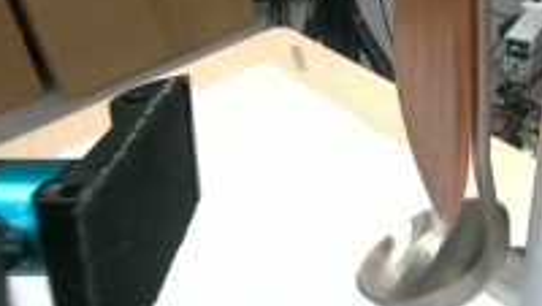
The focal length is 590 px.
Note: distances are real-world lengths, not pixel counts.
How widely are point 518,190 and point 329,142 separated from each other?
177 millimetres

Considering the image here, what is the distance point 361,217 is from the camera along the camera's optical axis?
0.475 meters

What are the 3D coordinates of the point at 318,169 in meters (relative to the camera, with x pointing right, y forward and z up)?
(0.044, 0.531, -0.014)

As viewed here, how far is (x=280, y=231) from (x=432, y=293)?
10.59 inches

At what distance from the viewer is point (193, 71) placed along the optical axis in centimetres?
74.3

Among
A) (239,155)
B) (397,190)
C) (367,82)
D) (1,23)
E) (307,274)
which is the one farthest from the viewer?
(1,23)

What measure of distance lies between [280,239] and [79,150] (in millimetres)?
264

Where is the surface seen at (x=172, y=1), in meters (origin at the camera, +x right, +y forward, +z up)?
(-0.339, 2.054, 0.528)

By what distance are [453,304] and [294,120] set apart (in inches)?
15.40

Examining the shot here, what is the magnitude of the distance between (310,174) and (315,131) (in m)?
0.063

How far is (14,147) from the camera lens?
670 millimetres

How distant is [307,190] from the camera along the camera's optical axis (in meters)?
0.513

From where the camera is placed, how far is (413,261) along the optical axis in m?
0.232

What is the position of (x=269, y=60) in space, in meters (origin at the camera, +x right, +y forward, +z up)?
(0.000, 0.744, 0.117)

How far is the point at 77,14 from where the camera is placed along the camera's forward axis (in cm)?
189.7

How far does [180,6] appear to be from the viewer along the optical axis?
208.0cm

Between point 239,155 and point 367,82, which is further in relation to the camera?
point 367,82

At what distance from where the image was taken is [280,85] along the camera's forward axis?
25.78 inches

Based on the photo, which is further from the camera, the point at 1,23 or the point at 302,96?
the point at 1,23

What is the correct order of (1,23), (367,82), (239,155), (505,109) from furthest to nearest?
(1,23)
(505,109)
(367,82)
(239,155)

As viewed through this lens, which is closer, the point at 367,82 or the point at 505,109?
the point at 367,82

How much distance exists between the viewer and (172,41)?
212.6cm

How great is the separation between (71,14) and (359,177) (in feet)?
5.264
